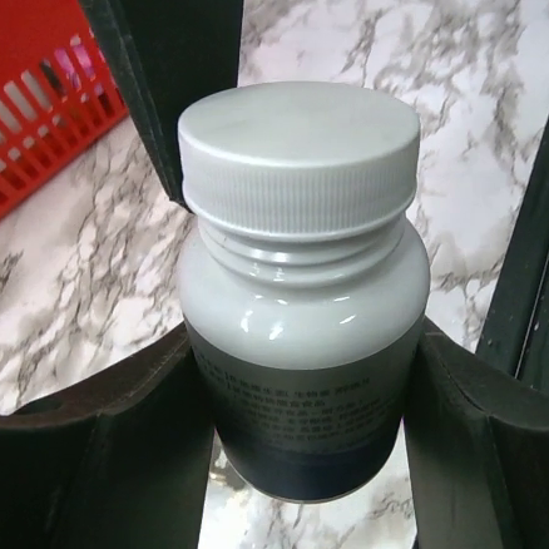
From this vantage point, how far off is the white cap? Tell me briefly.
2.6 inches or so.
will need to grip the white bottle, how wide is it
Tell me briefly.
Looks like 1.8 inches.
What is the distance between the camera and the white bottle? Tell me briefly.
Depth: 3.0 inches.
